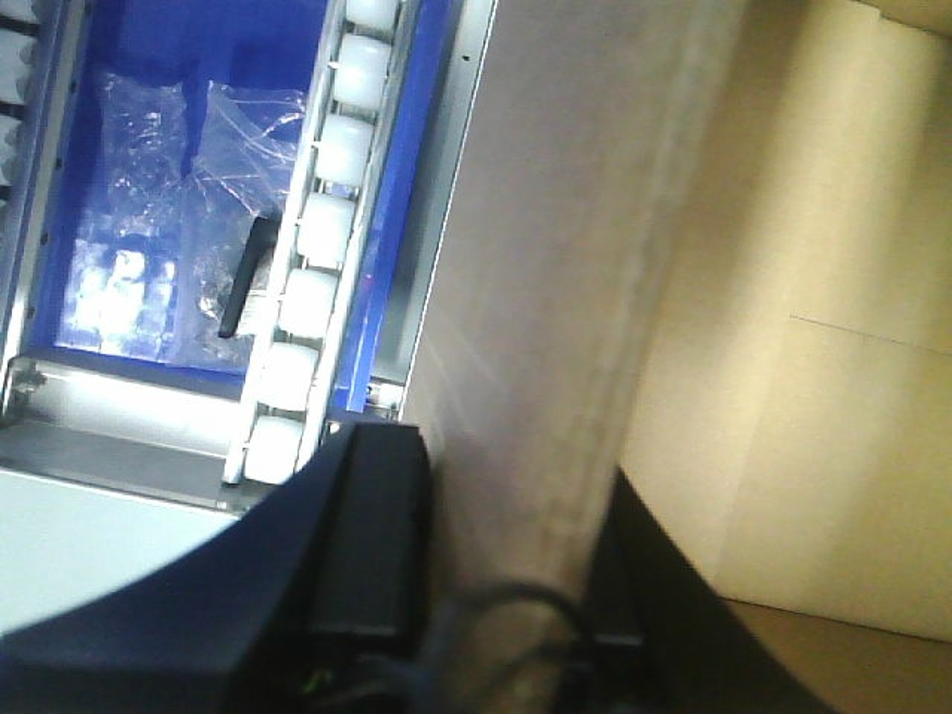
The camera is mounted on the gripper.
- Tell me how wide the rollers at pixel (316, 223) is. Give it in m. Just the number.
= 0.023
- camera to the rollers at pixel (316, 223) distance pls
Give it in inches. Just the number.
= 13.6
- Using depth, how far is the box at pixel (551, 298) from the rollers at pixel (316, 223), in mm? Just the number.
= 285
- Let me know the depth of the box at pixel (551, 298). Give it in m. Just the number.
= 0.076
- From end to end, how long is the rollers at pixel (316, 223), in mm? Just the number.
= 33
